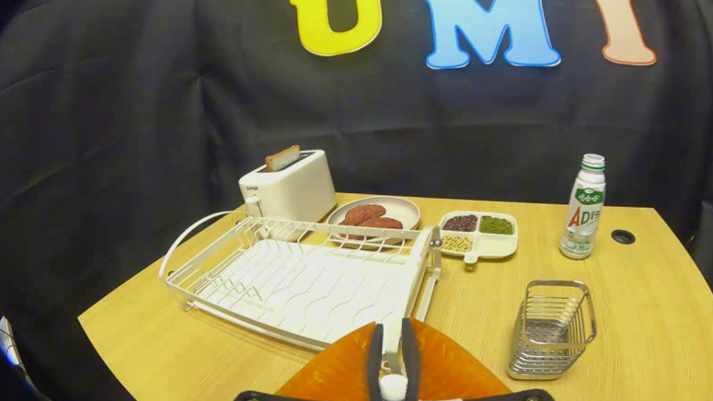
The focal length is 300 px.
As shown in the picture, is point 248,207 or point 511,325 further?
point 248,207

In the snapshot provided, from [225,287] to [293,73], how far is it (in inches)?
27.65

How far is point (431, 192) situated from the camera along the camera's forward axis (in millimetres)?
828

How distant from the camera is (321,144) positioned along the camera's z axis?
893 mm

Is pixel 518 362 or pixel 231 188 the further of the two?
pixel 231 188

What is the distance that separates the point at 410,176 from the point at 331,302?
520 millimetres

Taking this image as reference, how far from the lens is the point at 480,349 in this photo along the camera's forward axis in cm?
29.7

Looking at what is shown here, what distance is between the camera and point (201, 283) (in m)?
0.508

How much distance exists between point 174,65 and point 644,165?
1470mm

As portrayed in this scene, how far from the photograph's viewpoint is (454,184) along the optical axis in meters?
0.791

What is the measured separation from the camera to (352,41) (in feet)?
2.394

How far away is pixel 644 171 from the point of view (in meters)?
0.531

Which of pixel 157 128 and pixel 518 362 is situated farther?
pixel 157 128

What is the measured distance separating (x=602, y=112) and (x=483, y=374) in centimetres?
80.5

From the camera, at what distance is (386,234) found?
1.550 ft

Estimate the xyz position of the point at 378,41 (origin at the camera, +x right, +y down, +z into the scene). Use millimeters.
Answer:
(44, -490, 708)

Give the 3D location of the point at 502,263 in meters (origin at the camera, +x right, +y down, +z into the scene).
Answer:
(0.239, 0.121, 0.447)

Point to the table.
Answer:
(655,339)
